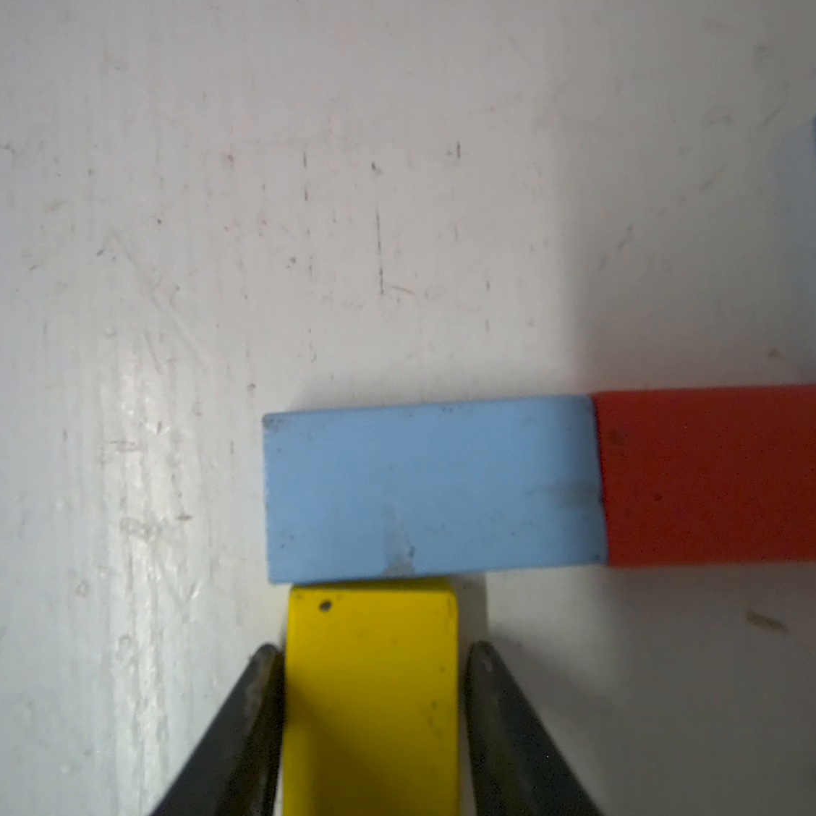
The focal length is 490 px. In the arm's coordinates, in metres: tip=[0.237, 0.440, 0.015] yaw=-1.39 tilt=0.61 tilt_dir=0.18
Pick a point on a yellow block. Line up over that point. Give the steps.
Yellow block: at (372, 702)
Spot straight below the gripper: (379, 670)
Offset right in the picture: about -0.001 m
Offset up in the picture: about -0.001 m
Picture right, in the arm's axes = (cos(yaw), sin(yaw)) = (cos(-1.39), sin(-1.39)) = (0.180, -0.984)
Picture up, in the arm's axes = (-sin(yaw), cos(yaw)) = (0.984, 0.180)
Move = offset right * picture right + offset up * picture up = -0.001 * (0.180, -0.984) + (-0.001) * (0.984, 0.180) = (-0.001, 0.001) m
Target = tip + move = (0.237, 0.440) + (-0.001, 0.001) = (0.236, 0.441) m
Distance to move = sqrt((-0.001)^2 + 0.001^2) = 0.001 m
Lined up to begin with (within 0.02 m)? 0.001 < 0.02, so yes
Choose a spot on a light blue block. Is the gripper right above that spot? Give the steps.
Light blue block: at (430, 490)
Spot straight below the gripper: (379, 670)
Offset right in the picture: about 0.009 m
Offset up in the picture: about 0.033 m
Picture right, in the arm's axes = (cos(yaw), sin(yaw)) = (cos(-1.39), sin(-1.39)) = (0.180, -0.984)
Picture up, in the arm's axes = (-sin(yaw), cos(yaw)) = (0.984, 0.180)
Move = offset right * picture right + offset up * picture up = 0.009 * (0.180, -0.984) + 0.033 * (0.984, 0.180) = (0.034, -0.003) m
Target = tip + move = (0.237, 0.440) + (0.034, -0.003) = (0.271, 0.437) m
Distance to move = sqrt(0.034^2 + (-0.003)^2) = 0.034 m
Lined up (within 0.02 m)? 0.034 >= 0.02, so no
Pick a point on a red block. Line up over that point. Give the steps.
Red block: at (768, 474)
Spot straight below the gripper: (379, 670)
Offset right in the picture: about 0.070 m
Offset up in the picture: about 0.037 m
Picture right, in the arm's axes = (cos(yaw), sin(yaw)) = (cos(-1.39), sin(-1.39)) = (0.180, -0.984)
Picture up, in the arm's axes = (-sin(yaw), cos(yaw)) = (0.984, 0.180)
Move = offset right * picture right + offset up * picture up = 0.070 * (0.180, -0.984) + 0.037 * (0.984, 0.180) = (0.049, -0.062) m
Target = tip + move = (0.237, 0.440) + (0.049, -0.062) = (0.286, 0.378) m
Distance to move = sqrt(0.049^2 + (-0.062)^2) = 0.079 m
Lined up to begin with (within 0.02 m)? 0.079 >= 0.02, so no
